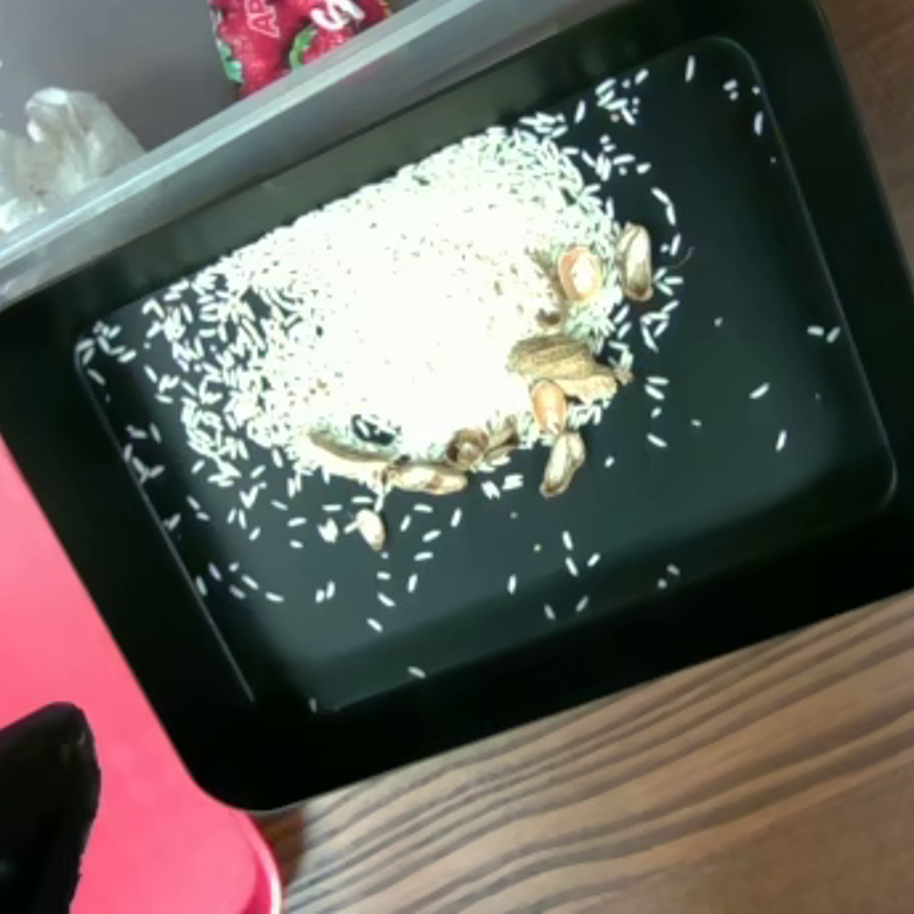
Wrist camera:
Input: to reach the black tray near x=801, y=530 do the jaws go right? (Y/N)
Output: Y.
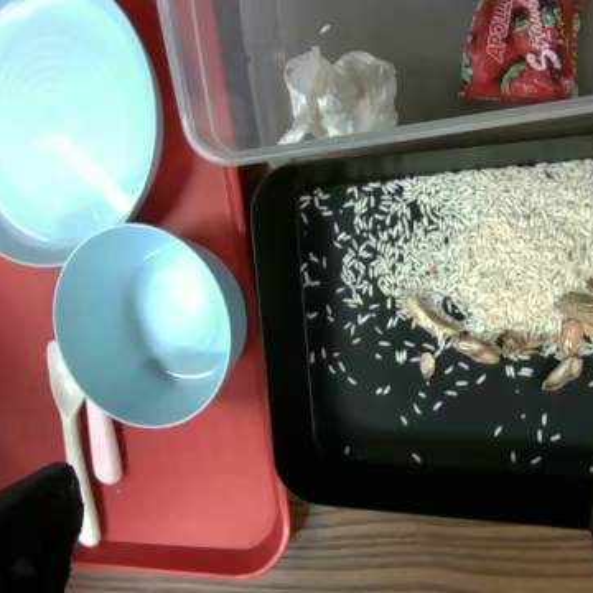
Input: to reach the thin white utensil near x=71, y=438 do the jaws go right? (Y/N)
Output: N.
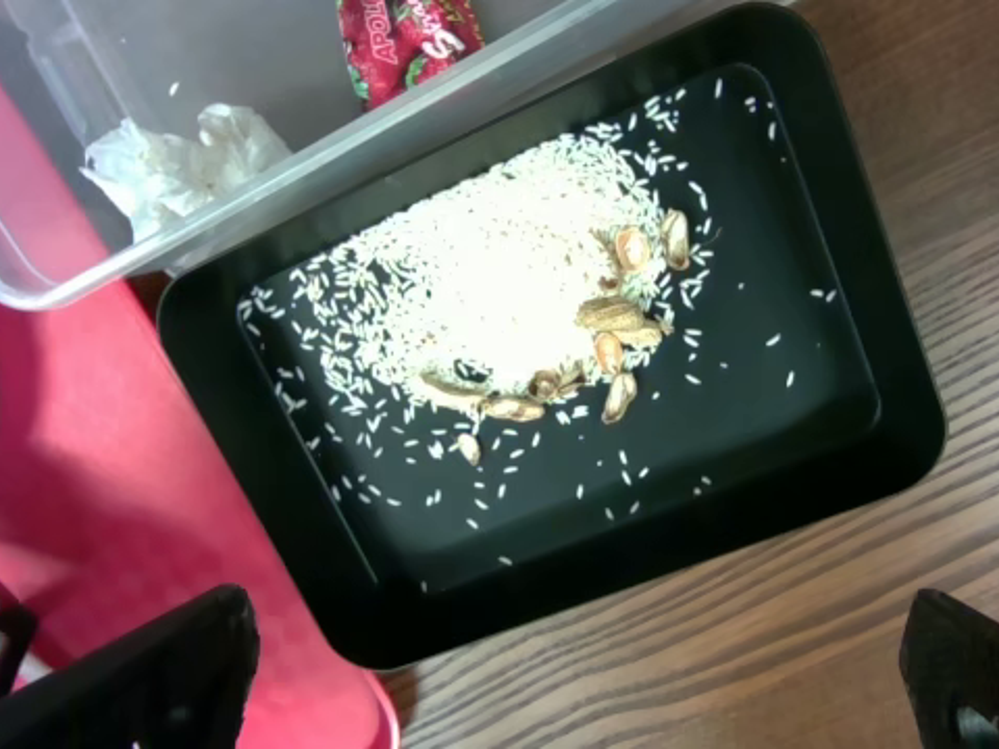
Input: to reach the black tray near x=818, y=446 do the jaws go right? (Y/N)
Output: Y.
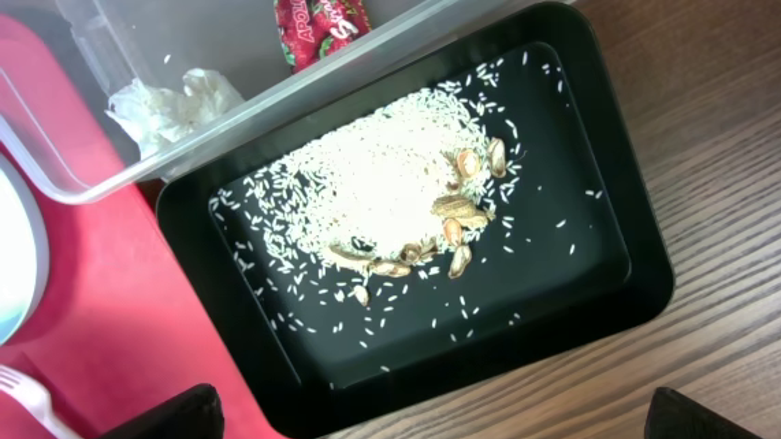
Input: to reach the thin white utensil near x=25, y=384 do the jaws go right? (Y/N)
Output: N.
